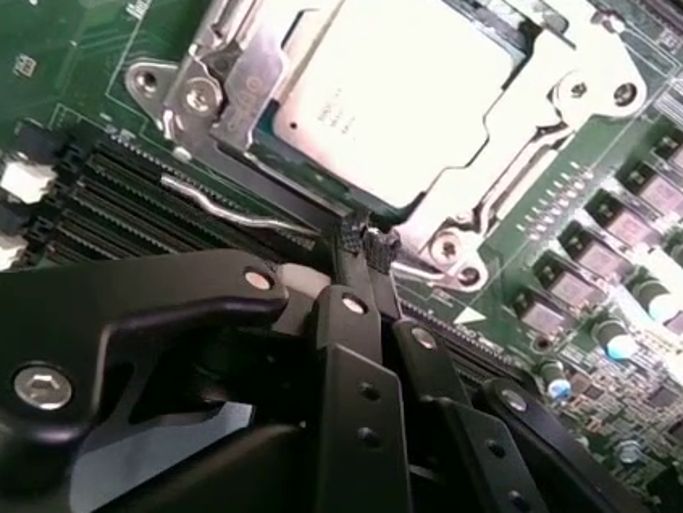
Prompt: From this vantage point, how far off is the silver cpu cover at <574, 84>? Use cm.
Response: 14.5 centimeters.

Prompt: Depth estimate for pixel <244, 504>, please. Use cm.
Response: 7.3 centimeters.

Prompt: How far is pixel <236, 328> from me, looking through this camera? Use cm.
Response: 10.8 centimeters.

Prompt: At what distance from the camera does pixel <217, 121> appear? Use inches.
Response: 5.7 inches.

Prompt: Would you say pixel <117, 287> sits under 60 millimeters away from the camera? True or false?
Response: False.

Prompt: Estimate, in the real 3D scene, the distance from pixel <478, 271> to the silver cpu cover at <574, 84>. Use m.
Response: 0.052 meters.

